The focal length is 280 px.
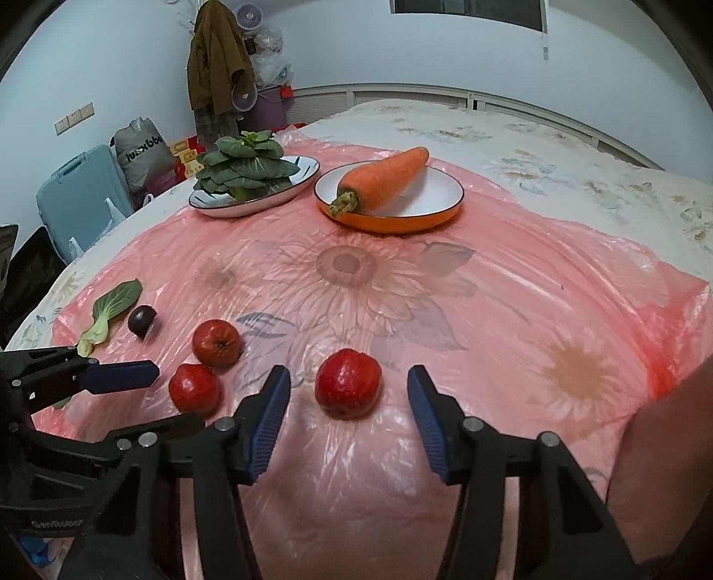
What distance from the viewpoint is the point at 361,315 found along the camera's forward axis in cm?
18.0

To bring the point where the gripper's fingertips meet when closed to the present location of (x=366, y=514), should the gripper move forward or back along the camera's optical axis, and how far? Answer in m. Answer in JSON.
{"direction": "back", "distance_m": 0.033}

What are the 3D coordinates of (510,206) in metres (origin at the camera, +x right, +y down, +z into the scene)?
(0.190, -0.109, 0.268)

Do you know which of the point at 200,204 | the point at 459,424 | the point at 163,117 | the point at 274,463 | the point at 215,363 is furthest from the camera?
the point at 163,117

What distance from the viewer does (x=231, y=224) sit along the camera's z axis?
11.08 inches

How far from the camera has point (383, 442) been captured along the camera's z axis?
0.402 ft

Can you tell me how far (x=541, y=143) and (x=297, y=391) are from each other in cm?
87.5

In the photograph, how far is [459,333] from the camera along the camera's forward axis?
163 mm

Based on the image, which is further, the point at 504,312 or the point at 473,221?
the point at 473,221

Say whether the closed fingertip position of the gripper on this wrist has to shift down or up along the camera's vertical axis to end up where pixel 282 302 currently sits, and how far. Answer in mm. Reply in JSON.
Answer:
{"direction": "up", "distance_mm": 34}

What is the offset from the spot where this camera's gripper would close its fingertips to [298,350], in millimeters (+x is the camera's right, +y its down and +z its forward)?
(-32, -5, 36)

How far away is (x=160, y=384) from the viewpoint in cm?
15.0

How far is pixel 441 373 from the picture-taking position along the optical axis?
14.6 centimetres

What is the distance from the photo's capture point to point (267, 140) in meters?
0.292

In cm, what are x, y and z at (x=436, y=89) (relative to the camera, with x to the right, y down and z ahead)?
(53.3, -127.3, 124.4)

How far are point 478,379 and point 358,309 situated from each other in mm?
90

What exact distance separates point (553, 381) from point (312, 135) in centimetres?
66.2

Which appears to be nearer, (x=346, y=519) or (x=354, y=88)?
(x=346, y=519)

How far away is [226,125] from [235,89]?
272 mm

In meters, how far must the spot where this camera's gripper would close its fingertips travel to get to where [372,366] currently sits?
0.011

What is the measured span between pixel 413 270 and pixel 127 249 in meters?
0.352

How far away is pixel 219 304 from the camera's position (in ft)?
0.632

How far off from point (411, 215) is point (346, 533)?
26.0 cm

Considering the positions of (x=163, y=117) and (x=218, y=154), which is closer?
(x=218, y=154)

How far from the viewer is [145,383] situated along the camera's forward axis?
0.136 meters

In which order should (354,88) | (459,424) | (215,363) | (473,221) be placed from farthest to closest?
(354,88) > (473,221) > (215,363) > (459,424)

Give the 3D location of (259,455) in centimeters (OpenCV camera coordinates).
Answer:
(-2.8, 4.8, 7.2)
